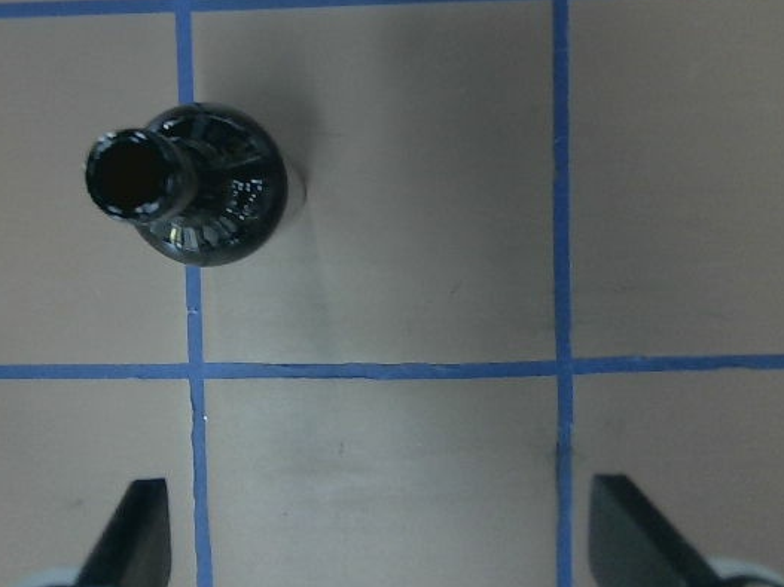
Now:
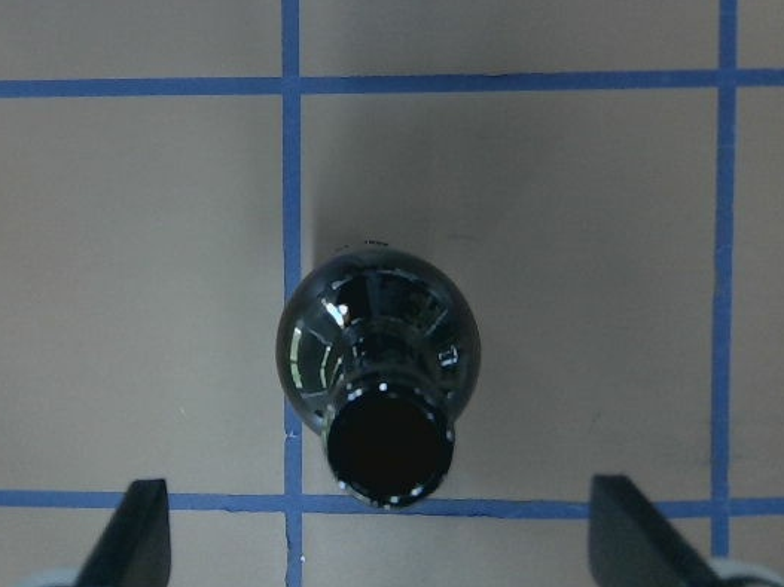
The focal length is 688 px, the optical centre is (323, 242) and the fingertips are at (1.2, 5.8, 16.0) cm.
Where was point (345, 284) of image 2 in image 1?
[178, 123]
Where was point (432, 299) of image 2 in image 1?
[248, 145]
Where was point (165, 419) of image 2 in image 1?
[84, 299]
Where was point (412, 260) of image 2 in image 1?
[246, 118]
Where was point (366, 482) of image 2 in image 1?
[120, 197]
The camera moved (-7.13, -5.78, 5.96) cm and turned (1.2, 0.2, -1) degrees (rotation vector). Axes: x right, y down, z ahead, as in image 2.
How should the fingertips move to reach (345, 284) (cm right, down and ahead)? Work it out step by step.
Match in image 1: (178, 123)
Lens distortion: small
Corrected for the turn = (178, 123) rotated by (-1.2, -0.2, 1) degrees = (178, 135)
Parallax in x = 178 - 345 = -167 px
Pixels from centre = 178 - 323 = -145 px
Depth = (focal length * move right - pixels from centre * move ahead) / parallax = (688 * (-7.13) - (-145) * 5.96) / (-167) = (-4905.44 - (-864.2)) / (-167) = -4041.24 / (-167) = 24.2 cm
Right of the camera = (x - centre x) * depth / focal length = (345 - 323) * 24.2 / 688 = 0.8 cm
Down from the camera = (y - centre y) * depth / focal length = (284 - 242) * 24.2 / 688 = 1.5 cm
From the fingertips = (right, down, depth) - fingertips = (0.8, 1.5, 24.2) - (1.2, 5.8, 16.0) = (-0.4, -4.3, 8.2) cm
Between the fingers? no
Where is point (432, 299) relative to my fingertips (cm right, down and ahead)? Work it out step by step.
Match in image 1: (248, 145)
Lens distortion: small
Corrected for the turn = (248, 145) rotated by (-1.2, -0.2, 1) degrees = (247, 158)
Parallax in x = 247 - 432 = -185 px
Pixels from centre = 247 - 323 = -76 px
Depth = (focal length * move right - pixels from centre * move ahead) / parallax = (688 * (-7.13) - (-76) * 5.96) / (-185) = (-4905.44 - (-452.96)) / (-185) = -4452.48 / (-185) = 24.1 cm
Right of the camera = (x - centre x) * depth / focal length = (432 - 323) * 24.1 / 688 = 3.8 cm
Down from the camera = (y - centre y) * depth / focal length = (299 - 242) * 24.1 / 688 = 2.0 cm
From the fingertips = (right, down, depth) - fingertips = (3.8, 2.0, 24.1) - (1.2, 5.8, 16.0) = (2.6, -3.8, 8.1) cm
Between the fingers? no
